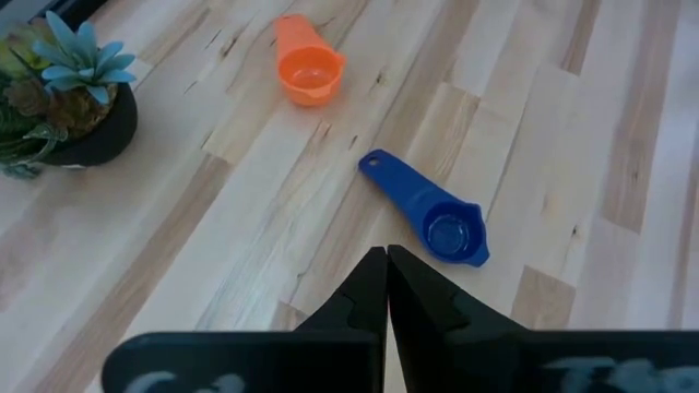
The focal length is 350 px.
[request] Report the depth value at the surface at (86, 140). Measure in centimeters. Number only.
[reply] 25.8
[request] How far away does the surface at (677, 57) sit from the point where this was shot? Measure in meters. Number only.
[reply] 0.402
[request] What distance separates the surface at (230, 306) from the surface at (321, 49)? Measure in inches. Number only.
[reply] 9.6
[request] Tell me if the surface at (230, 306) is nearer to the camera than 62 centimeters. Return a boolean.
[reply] True
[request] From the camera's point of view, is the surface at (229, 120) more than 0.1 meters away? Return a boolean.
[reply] True
